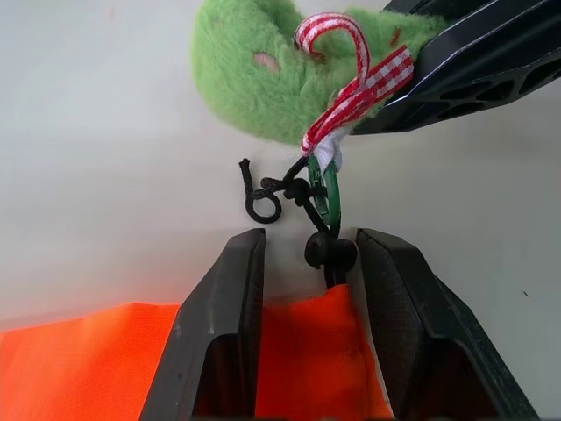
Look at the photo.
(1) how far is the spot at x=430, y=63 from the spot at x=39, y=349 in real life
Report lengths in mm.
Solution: Straight line: 113 mm.
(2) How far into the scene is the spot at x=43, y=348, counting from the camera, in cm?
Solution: I'd say 8.3 cm.
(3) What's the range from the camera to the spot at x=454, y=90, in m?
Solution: Maybe 0.078 m.
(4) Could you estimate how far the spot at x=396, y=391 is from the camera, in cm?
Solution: I'd say 7.2 cm.
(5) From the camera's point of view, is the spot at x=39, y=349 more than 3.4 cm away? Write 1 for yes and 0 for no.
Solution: 1
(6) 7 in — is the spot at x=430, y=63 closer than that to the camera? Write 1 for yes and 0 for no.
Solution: 1
